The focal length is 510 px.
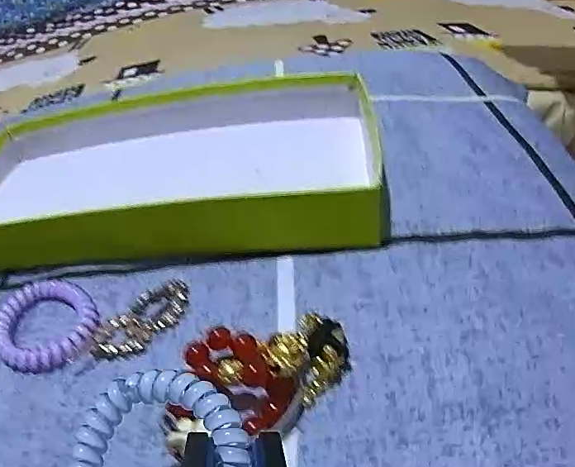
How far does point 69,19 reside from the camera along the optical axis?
129.2 centimetres

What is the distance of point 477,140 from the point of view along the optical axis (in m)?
0.311

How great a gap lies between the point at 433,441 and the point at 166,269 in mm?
146

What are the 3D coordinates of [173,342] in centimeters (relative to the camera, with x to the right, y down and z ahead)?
(-4.7, 4.4, 20.1)

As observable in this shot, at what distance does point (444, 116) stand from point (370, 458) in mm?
262

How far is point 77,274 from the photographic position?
0.791 feet

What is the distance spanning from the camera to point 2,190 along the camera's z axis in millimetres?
343

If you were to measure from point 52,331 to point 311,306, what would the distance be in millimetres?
118

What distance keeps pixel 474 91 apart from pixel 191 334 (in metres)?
0.301

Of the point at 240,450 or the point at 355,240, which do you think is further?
the point at 355,240

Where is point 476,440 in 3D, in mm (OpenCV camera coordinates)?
(64, 65, 150)

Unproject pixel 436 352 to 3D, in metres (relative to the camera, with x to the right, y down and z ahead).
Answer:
(0.057, 0.043, 0.182)

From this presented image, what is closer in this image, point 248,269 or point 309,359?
point 309,359

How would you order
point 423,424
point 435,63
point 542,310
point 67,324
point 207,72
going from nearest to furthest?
point 423,424 < point 542,310 < point 67,324 < point 435,63 < point 207,72

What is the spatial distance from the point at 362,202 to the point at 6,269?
197mm

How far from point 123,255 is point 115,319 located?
0.135 ft

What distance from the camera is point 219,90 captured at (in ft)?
1.149

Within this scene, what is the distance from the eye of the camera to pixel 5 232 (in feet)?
0.778

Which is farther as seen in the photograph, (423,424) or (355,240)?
(355,240)

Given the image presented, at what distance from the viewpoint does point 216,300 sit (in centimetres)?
21.8

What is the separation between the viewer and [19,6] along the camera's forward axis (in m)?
1.258

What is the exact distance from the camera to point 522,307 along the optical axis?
19.6cm

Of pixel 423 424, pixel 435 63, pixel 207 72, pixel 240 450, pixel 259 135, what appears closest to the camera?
pixel 240 450
